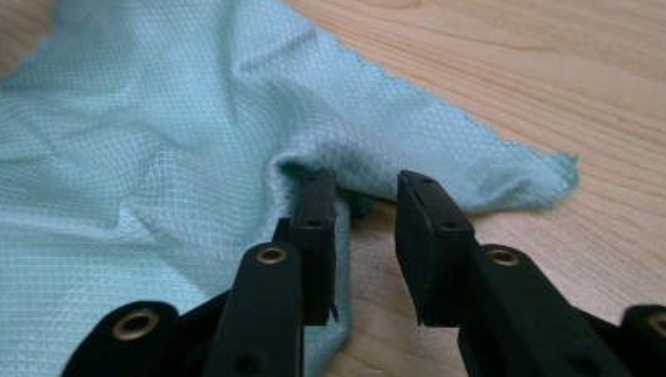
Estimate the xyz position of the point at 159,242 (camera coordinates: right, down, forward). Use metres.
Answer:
(-0.054, 0.017, 0.112)

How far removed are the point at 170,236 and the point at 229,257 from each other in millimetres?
20

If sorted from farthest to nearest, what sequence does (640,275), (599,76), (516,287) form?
1. (599,76)
2. (640,275)
3. (516,287)

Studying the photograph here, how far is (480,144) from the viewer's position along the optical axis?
119 millimetres

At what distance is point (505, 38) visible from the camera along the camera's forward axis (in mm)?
161

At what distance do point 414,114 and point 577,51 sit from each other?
0.282 feet

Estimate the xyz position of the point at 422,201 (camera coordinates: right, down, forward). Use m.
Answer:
(0.021, 0.003, 0.084)

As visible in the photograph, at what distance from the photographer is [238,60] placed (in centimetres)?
15.4

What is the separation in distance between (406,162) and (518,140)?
50mm

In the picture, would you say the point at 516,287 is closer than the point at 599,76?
Yes

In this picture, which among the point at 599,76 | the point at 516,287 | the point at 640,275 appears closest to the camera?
the point at 516,287

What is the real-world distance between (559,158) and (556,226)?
0.075 feet

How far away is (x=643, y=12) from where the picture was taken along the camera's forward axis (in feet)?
0.527

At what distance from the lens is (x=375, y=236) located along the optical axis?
0.402ft

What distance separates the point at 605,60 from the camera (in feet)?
0.493

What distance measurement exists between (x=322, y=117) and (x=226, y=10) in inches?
3.65

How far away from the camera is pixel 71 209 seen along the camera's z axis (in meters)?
0.137

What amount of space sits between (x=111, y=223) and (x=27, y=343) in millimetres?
46

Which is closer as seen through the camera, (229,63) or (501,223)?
(501,223)

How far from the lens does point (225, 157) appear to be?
0.138m

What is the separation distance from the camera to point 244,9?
0.166 m

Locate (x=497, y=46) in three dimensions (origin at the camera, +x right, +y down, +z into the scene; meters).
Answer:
(0.074, -0.064, 0.159)
